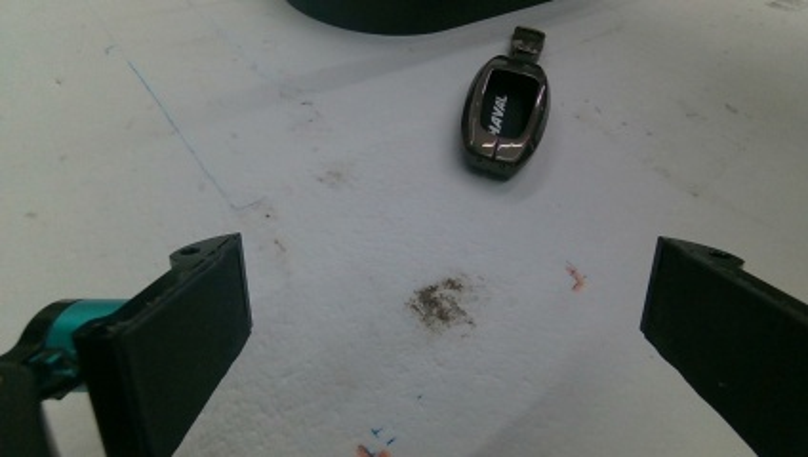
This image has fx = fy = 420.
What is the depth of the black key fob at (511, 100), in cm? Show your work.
Actual span ≈ 4.1 cm
Edges: (470, 87), (548, 113)
Span in pixels = √((548 - 470)² + (113 - 87)²) = 82 px
Distance from the camera = focal length · actual span / span in pixels = 420 · 4.1 / 82 = 21.0 cm
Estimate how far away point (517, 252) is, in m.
0.169
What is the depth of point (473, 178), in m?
0.193
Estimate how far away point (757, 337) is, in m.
0.066
